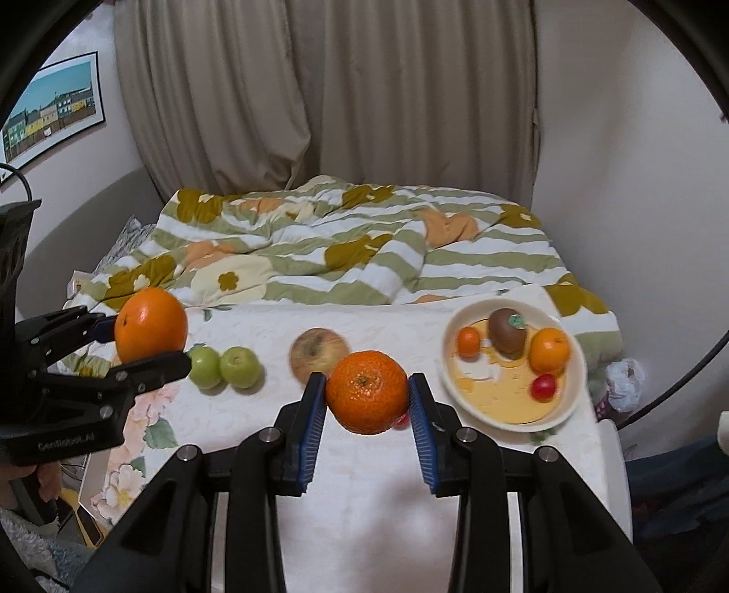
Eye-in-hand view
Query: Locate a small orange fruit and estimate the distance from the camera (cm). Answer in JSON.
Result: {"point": [468, 341], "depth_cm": 31.4}
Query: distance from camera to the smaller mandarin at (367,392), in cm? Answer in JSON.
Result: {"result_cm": 10.4}
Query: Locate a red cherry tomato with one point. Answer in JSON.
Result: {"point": [543, 387]}
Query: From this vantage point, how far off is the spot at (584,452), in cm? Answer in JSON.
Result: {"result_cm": 21.6}
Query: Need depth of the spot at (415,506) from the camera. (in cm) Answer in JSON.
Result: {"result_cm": 22.0}
